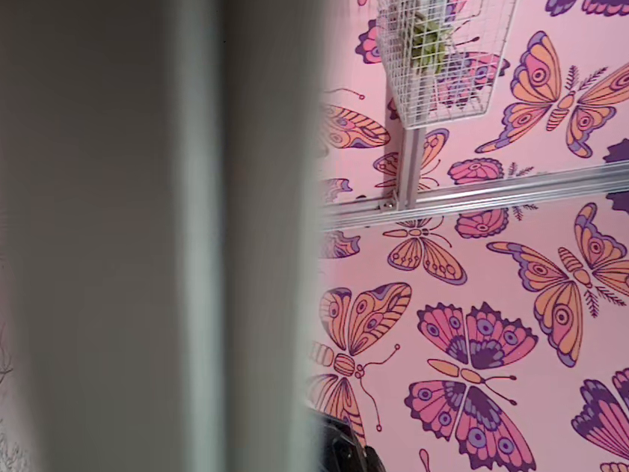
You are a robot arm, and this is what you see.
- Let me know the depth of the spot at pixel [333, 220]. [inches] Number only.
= 37.7
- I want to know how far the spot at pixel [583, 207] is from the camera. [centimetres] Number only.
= 97.5
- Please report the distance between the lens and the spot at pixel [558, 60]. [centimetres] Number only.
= 76.3
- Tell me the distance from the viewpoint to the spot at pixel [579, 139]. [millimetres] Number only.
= 911
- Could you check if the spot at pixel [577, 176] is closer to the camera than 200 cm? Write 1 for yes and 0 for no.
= 1
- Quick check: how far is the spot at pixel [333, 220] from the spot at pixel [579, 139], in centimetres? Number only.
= 40.6
